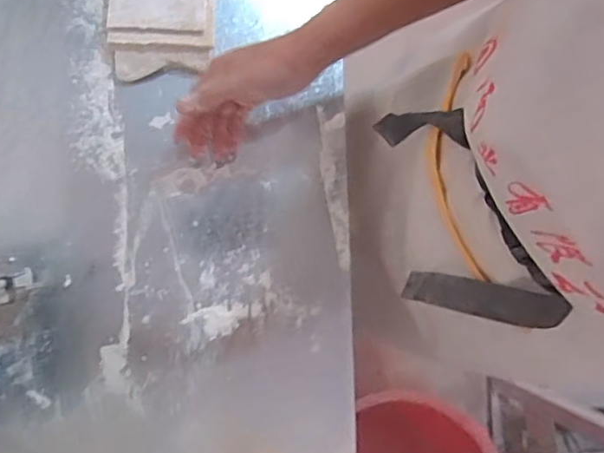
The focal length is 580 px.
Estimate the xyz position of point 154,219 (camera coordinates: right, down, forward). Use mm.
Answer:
(-173, -8, 662)

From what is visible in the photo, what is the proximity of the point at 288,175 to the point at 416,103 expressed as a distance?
16.5 centimetres

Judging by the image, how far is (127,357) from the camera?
0.648 m

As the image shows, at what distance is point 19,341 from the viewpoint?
0.633 meters

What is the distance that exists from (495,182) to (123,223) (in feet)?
1.365

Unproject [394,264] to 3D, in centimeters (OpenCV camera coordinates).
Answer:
(10.8, 4.2, 76.9)

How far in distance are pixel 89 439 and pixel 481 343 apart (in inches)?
16.68

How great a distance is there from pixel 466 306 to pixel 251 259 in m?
0.237

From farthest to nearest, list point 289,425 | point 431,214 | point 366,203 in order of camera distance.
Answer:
1. point 366,203
2. point 289,425
3. point 431,214

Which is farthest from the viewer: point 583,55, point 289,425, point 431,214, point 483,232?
point 289,425

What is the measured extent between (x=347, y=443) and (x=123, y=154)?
40.2 cm

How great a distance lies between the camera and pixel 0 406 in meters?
0.622

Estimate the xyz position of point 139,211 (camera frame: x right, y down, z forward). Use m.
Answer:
(-0.190, -0.017, 0.659)

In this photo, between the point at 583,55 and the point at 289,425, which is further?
the point at 289,425

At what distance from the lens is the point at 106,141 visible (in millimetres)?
657

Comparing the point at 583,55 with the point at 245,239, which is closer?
the point at 583,55

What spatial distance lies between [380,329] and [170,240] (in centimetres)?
38.8

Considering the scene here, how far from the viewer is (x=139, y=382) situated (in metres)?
0.650

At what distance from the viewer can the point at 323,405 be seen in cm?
68.3

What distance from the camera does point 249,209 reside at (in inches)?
26.88

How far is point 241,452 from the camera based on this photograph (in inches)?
26.33

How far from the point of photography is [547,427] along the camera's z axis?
1.565 metres

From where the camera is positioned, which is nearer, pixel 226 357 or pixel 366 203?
pixel 226 357
